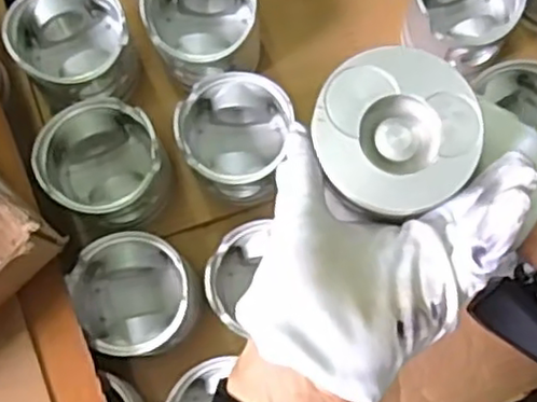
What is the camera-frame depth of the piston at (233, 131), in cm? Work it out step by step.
Edges: (233, 72), (233, 204)
Physical size across the view ≈ 11.2 cm
Size in the image = 204 − 72 = 132 px
Focal length ≈ 730 px
Distance = focal length × physical size ÷ size in the image = 730 × 11.2 ÷ 132 = 61.9 cm
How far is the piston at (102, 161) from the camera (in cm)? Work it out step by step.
Edges: (31, 165), (171, 165)
Physical size across the view ≈ 11.3 cm
Size in the image = 171 − 31 = 140 px
Distance = focal length × physical size ÷ size in the image = 730 × 11.3 ÷ 140 = 58.9 cm
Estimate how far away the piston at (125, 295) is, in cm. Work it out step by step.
Edges: (69, 294), (201, 294)
Physical size across the view ≈ 10.4 cm
Size in the image = 201 − 69 = 132 px
Distance = focal length × physical size ÷ size in the image = 730 × 10.4 ÷ 132 = 57.5 cm
